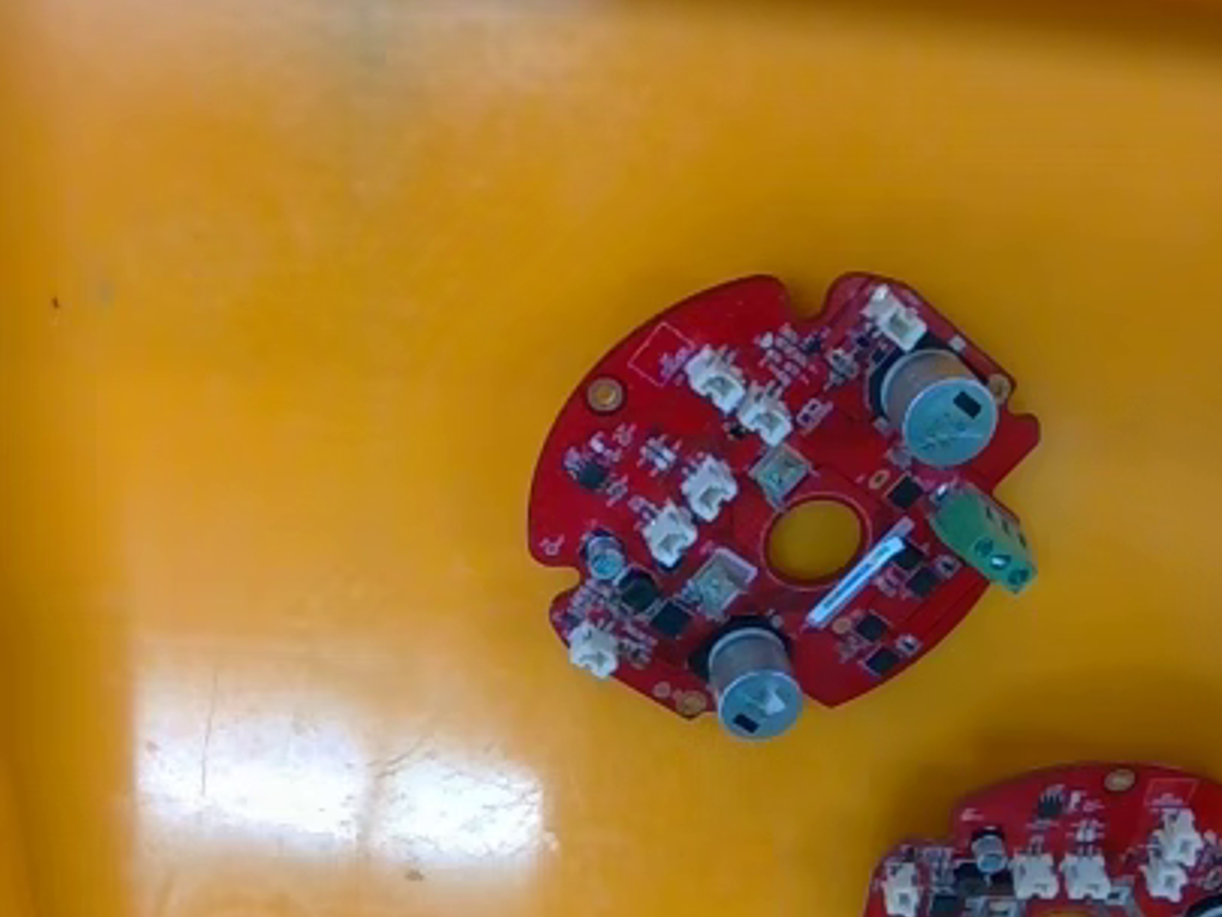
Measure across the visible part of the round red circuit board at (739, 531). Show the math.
True size ≈ 9.0 cm
Opposite edges: (596, 675), (948, 323)
Apparent size = √((948 − 596)² + (675 − 323)²) = 498 px
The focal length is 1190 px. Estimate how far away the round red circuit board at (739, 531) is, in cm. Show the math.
Depth = focal length × true size / apparent size = 1190 × 9.0 / 498 = 21.5 cm
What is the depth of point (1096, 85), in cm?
19.7
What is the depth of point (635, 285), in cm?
20.8
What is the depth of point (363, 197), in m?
0.20
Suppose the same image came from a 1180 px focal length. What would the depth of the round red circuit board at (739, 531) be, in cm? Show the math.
Depth = focal length × true size / apparent size = 1180 × 9.0 / 498 = 21.3 cm
